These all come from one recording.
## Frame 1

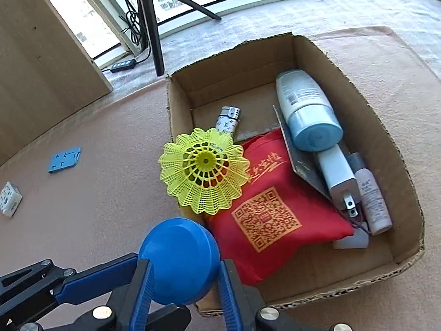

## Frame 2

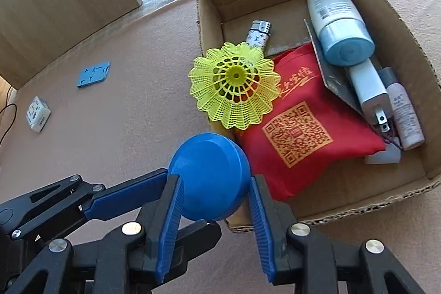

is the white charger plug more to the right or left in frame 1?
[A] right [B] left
[A]

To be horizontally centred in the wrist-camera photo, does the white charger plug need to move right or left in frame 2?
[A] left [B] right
[A]

